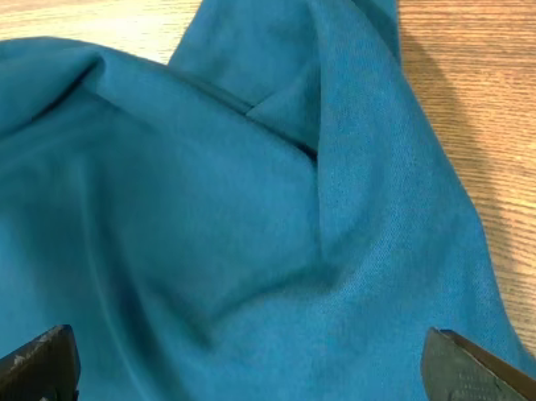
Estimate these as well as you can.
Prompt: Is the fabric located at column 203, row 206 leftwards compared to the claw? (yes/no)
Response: yes

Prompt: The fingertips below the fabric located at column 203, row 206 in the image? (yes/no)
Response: yes

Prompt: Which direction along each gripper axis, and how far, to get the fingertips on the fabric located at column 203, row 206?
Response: left by 3.6 cm, down by 5.0 cm, forward by 17.1 cm

